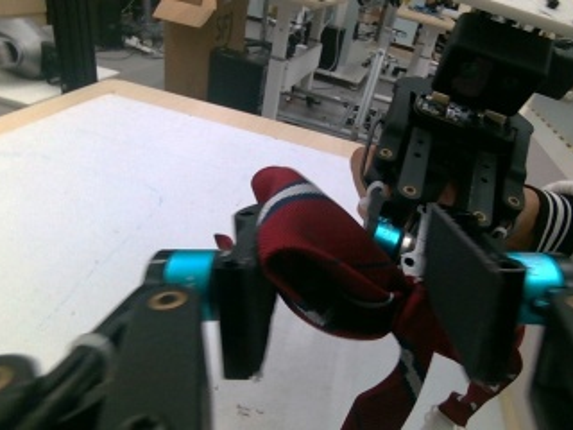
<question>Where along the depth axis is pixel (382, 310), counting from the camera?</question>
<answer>Close to 118mm.</answer>
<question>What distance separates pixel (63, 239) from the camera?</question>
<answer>Depth: 317mm.</answer>
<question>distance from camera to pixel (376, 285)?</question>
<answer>116mm, roughly.</answer>
